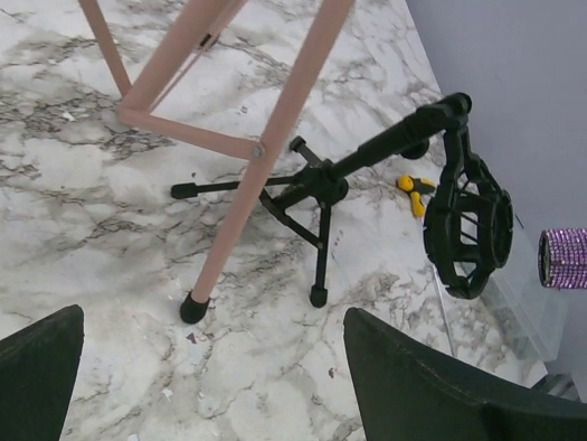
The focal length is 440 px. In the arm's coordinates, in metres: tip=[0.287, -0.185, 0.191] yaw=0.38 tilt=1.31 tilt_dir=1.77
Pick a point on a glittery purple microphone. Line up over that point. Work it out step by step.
Glittery purple microphone: pixel (562, 245)
Going straight down, the gripper lands at: (70, 375)
Error right in the picture ~ 0.219 m
Error up in the picture ~ 0.065 m
Picture right, in the arm's axes = (cos(yaw), sin(yaw)) = (cos(0.38), sin(0.38)) = (0.929, 0.371)
Picture up, in the arm's axes = (-sin(yaw), cos(yaw)) = (-0.371, 0.929)
Move = error right * picture right + error up * picture up = 0.219 * (0.929, 0.371) + 0.065 * (-0.371, 0.929) = (0.179, 0.142) m
Target = tip + move = (0.287, -0.185) + (0.179, 0.142) = (0.466, -0.043) m
Length of the move = sqrt(0.179**2 + 0.142**2) = 0.228 m
Lined up before moving (within 0.02 m)? 0.228 >= 0.02, so no
